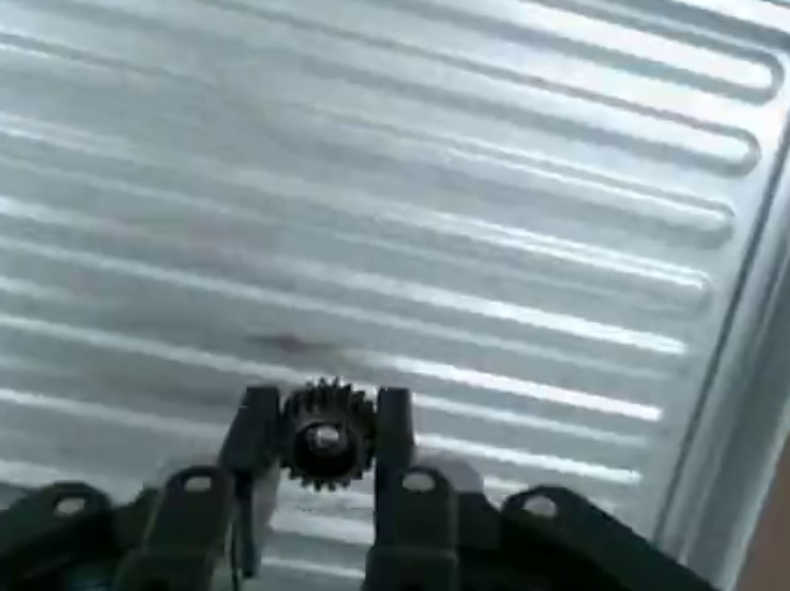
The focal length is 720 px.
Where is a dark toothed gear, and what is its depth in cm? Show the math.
Position in the image: (331, 419)
Edge pixels: (326, 488), (330, 381)
Size in the image = sqrt((330 - 326)^2 + (488 - 381)^2) = 107 px
Real size ≈ 2.2 cm
Depth = focal length * real size / size in the image = 720 * 2.2 / 107 = 14.8 cm
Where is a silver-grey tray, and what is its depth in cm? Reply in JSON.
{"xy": [199, 91], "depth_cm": 17.5}
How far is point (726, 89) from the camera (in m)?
0.187
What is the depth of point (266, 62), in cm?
17.5
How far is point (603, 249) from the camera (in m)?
0.191
